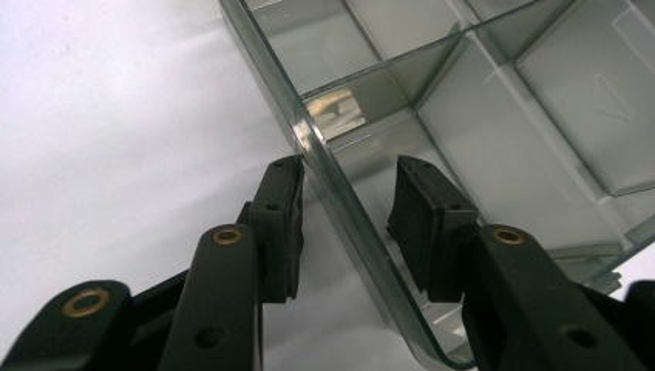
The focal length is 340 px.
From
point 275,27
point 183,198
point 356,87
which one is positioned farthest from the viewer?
point 275,27

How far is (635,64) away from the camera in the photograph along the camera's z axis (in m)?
0.096

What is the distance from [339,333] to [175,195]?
0.221ft

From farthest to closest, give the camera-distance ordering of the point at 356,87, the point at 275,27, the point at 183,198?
the point at 275,27 → the point at 183,198 → the point at 356,87

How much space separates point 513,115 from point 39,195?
0.140 meters

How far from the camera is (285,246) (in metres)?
0.071

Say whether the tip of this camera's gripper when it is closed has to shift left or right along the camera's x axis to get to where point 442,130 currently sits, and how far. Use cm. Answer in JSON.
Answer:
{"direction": "right", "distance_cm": 2.9}

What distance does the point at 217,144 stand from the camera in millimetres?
114

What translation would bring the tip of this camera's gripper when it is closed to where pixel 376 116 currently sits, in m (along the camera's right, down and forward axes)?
(0.007, -0.026, 0.004)

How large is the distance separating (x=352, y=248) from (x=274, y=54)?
0.200 ft

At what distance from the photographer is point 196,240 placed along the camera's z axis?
0.105 m

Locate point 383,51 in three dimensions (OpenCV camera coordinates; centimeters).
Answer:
(2.2, -5.2, 13.1)

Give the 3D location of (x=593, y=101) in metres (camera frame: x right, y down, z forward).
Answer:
(0.089, -0.028, 0.111)

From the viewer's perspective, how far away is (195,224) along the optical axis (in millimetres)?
106

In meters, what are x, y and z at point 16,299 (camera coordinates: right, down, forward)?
(-0.089, 0.032, 0.095)

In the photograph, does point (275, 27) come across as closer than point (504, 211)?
No

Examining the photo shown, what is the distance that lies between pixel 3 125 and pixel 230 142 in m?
0.073

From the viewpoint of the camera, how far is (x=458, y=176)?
11.6 centimetres

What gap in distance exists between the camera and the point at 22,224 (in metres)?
0.101

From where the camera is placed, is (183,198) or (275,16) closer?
(183,198)

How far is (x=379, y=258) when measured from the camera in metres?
0.071

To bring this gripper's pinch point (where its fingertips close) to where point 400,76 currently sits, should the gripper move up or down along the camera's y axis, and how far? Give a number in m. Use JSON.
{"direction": "up", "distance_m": 0.032}

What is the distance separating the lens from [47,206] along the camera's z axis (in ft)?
0.339

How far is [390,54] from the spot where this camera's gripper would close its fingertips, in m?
0.058

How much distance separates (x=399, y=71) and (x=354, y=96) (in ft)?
0.044

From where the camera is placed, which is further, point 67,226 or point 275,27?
point 275,27

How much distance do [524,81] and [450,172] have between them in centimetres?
5.2
